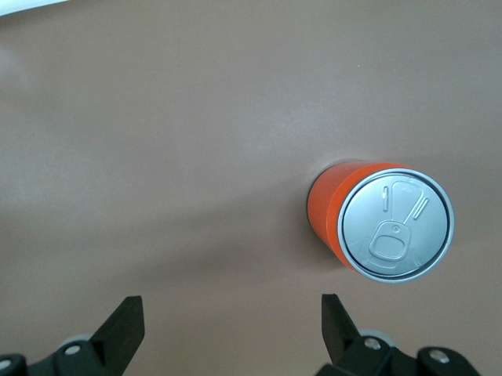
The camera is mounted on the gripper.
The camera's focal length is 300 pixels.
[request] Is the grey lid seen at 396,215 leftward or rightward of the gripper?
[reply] Right
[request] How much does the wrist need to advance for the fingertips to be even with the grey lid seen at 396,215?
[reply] 26.0 centimeters
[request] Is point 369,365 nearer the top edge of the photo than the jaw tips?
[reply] No
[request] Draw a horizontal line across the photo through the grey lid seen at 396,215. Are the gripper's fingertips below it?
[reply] Yes
